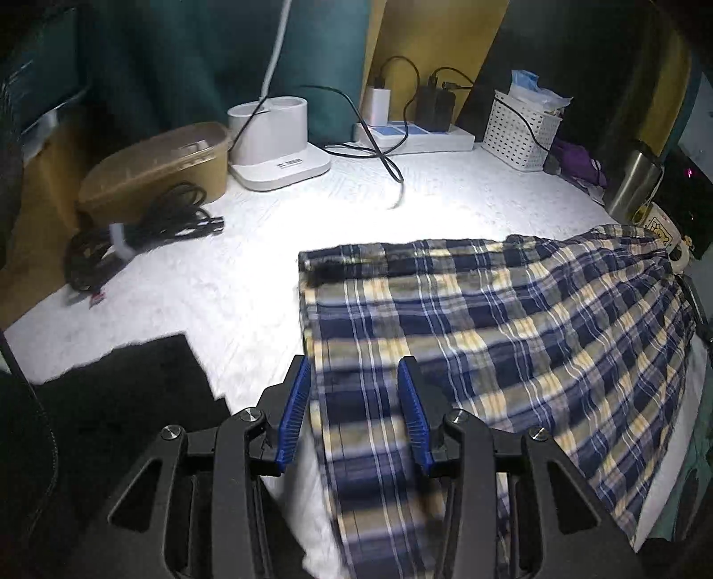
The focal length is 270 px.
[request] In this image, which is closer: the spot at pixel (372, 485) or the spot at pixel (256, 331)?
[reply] The spot at pixel (372, 485).
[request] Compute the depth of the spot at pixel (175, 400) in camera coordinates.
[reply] 10.7 cm.
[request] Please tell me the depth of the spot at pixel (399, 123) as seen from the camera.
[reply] 33.6 cm.
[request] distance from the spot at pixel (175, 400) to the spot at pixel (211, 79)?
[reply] 30.3 cm.
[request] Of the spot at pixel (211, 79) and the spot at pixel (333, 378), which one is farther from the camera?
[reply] The spot at pixel (211, 79).
